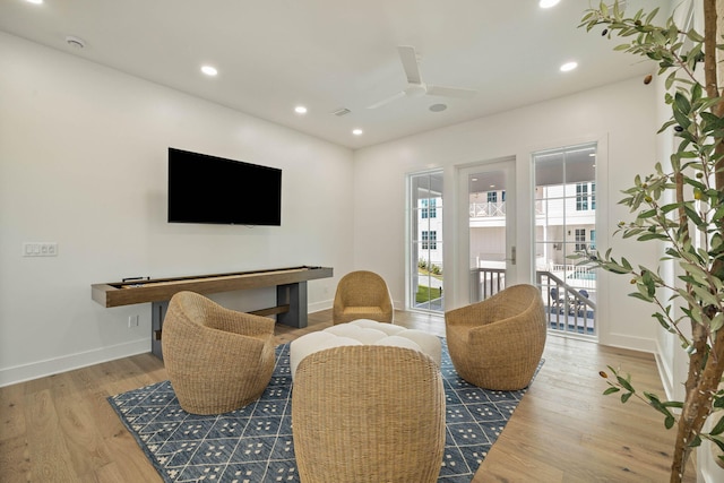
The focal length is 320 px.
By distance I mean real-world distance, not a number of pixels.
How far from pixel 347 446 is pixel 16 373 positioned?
3.23 meters

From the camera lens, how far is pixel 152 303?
338cm

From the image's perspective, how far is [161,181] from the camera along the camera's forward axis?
11.8ft

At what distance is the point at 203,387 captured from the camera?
2113mm

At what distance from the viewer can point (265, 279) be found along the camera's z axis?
3869 millimetres

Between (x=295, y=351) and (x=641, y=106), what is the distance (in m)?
4.22

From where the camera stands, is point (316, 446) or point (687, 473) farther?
point (687, 473)

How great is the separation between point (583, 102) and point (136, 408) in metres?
5.20

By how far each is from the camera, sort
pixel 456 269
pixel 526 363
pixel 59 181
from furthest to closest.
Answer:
1. pixel 456 269
2. pixel 59 181
3. pixel 526 363

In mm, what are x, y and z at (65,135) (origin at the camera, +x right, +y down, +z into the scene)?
(-2740, -981, 2998)

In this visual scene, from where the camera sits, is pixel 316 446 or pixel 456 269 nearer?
pixel 316 446

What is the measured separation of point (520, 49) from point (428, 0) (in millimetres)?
1121

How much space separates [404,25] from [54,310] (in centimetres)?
394

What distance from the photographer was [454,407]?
7.53 ft

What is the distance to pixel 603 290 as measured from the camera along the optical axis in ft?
11.9

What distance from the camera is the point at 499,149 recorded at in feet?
14.3

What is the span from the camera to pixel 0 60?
8.80 feet

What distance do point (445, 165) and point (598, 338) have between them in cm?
292

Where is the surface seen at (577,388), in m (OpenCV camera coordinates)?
(1.72, 1.18, 2.60)

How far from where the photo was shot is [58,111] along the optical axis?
117 inches

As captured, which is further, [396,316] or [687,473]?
[396,316]

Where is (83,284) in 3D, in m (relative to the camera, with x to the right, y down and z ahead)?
(-2.65, 0.41, 3.09)

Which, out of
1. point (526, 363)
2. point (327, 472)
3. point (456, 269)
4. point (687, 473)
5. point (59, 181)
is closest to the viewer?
point (327, 472)
